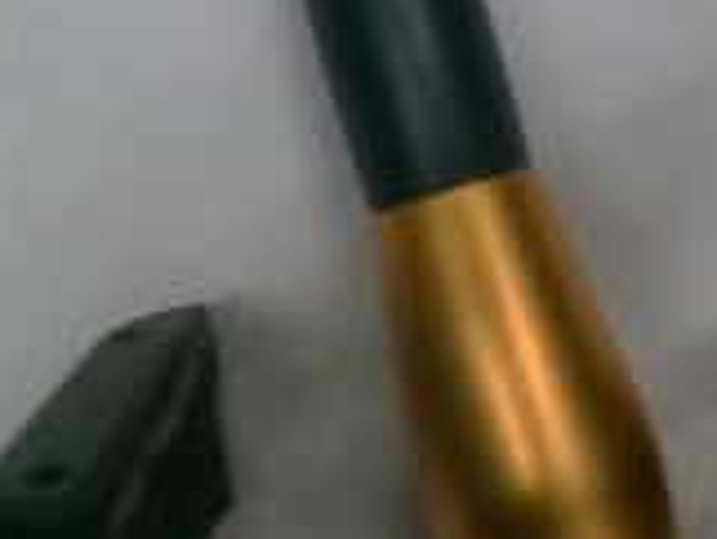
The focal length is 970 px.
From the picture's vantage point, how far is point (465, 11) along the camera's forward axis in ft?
0.293

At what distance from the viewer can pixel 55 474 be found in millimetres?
65

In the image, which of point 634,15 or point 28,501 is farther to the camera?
point 634,15

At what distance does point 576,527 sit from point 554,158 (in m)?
0.042

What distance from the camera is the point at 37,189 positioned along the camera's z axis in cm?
10.6

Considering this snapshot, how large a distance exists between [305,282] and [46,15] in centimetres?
3.9

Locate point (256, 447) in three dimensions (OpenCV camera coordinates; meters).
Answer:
(-0.012, 0.020, 0.111)

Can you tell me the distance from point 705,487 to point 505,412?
0.137 feet

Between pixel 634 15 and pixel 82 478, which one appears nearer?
pixel 82 478

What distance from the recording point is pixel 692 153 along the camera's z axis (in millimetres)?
109

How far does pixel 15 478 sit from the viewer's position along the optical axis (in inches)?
2.49

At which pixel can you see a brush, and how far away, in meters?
[527,447], 0.087 meters

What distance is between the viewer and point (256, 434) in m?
0.110

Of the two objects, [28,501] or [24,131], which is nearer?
[28,501]

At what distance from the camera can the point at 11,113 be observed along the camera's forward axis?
4.11 inches

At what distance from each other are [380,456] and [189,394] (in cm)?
3.7

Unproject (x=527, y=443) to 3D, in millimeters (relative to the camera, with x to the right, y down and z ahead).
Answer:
(15, 16, 87)

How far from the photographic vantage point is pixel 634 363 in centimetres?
11.2
